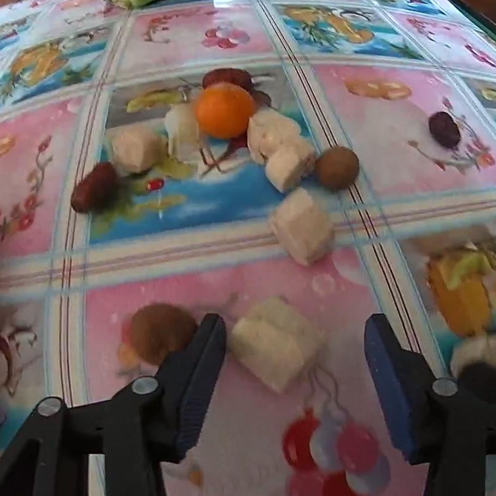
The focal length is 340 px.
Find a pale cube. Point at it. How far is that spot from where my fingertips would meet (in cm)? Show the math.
Where the fingertips would meet: pixel (292, 326), depth ≈ 13.1 cm
Pale cube: pixel (278, 344), depth ≈ 10.1 cm
Forward = object depth − fingertip depth = 10.1 − 13.1 = -3.0 cm
Right of the fingertips ≈ -0.4 cm
Down from the fingertips ≈ -0.2 cm
Distance = √(forward² + right² + down²) = √((-3.0)² + (-0.4)² + (-0.2)²) = 3.0 cm
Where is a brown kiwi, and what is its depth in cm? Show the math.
Location: (336, 167)
Opposite edges: (320, 185), (353, 152)
Size in pixels = √((353 − 320)² + (185 − 152)²) = 47 px
Actual size ≈ 2.3 cm
Depth = focal length × actual size / size in pixels = 340 × 2.3 / 47 = 16.6 cm
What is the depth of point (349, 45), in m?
0.254
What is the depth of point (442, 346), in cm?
13.0
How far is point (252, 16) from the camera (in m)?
0.270
